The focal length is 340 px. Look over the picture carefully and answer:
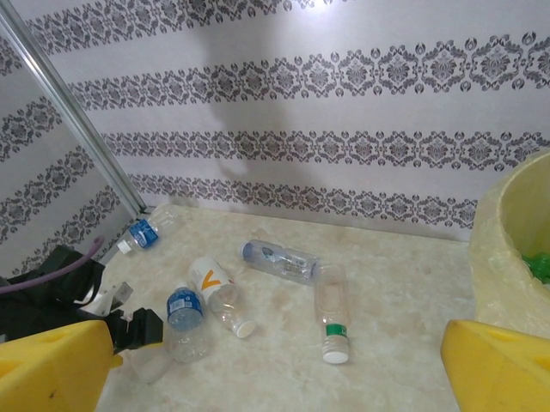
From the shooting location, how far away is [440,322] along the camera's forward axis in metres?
0.543

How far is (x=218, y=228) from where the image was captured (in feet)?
2.771

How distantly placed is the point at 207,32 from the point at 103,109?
38.8 cm

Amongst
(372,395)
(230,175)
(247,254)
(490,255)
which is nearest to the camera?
(490,255)

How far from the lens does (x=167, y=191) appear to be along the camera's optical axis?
3.080 feet

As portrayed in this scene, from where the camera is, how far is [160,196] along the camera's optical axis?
967 millimetres

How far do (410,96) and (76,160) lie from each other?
2.605ft

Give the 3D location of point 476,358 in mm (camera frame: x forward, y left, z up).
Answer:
(81, -49, -36)

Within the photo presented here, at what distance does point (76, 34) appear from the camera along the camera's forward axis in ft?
2.203

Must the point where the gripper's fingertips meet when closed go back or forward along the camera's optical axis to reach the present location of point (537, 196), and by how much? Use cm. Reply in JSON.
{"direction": "forward", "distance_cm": 27.5}

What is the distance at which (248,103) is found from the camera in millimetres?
625

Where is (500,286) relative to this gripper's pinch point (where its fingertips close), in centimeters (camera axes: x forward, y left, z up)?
(16.3, -17.2, -2.3)

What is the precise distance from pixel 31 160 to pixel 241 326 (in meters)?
0.616

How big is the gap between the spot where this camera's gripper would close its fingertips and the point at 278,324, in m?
0.547

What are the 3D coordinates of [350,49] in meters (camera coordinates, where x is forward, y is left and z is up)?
(0.488, -0.109, 0.233)

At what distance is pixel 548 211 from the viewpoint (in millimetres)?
387

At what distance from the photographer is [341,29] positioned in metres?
0.474

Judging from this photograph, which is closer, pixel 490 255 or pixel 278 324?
pixel 490 255

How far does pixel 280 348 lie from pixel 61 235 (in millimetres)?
633

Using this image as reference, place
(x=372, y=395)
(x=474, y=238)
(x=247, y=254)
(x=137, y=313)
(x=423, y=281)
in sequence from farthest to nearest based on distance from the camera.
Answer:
(x=247, y=254), (x=423, y=281), (x=137, y=313), (x=372, y=395), (x=474, y=238)

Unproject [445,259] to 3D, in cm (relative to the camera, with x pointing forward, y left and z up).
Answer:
(62.4, -31.6, -9.3)

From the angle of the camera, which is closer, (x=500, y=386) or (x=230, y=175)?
(x=500, y=386)

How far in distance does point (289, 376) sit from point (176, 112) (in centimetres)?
55.6

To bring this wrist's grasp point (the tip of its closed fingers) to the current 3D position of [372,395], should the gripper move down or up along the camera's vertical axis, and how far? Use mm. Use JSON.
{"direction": "down", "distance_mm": 237}

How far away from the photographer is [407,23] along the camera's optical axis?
0.437m

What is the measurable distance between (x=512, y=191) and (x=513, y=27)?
0.213 metres
